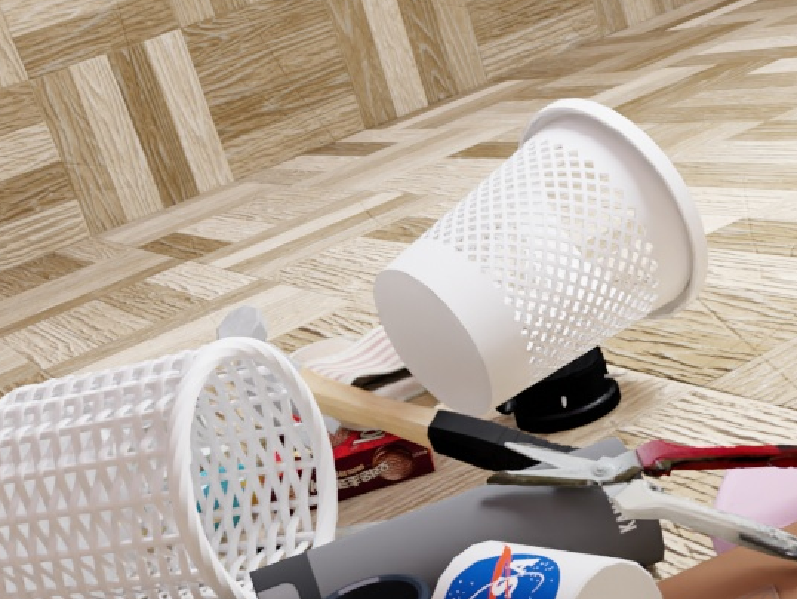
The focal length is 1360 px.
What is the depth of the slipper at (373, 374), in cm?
119.0
